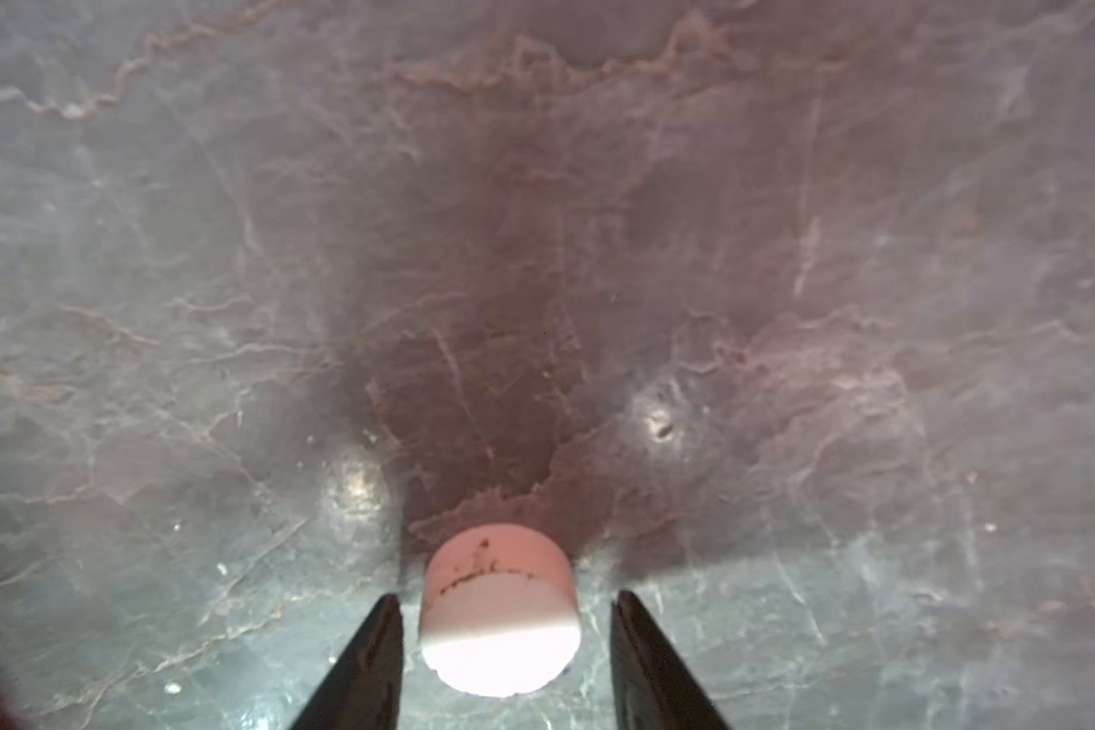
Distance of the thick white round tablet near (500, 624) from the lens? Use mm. Approximately 85 mm.
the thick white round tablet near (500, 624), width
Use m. Roughly 0.029 m.
